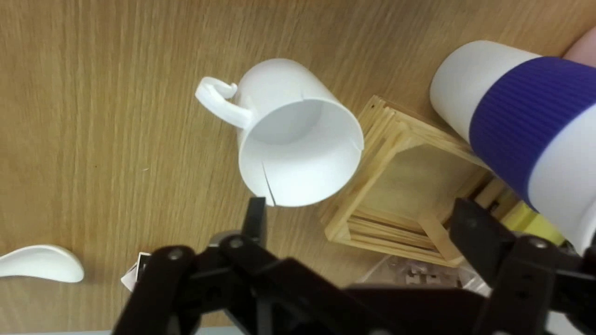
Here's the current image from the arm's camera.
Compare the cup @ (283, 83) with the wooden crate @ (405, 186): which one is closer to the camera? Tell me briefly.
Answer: The cup, by the look of it.
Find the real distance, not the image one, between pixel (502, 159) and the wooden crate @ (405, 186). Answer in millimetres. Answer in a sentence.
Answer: They're about 127 mm apart.
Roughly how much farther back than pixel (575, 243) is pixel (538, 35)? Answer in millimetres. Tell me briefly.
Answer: Close to 98 mm.
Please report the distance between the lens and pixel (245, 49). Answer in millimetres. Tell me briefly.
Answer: 228 mm from the camera.
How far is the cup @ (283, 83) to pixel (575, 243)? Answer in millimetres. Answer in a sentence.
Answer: I'd say 178 mm.
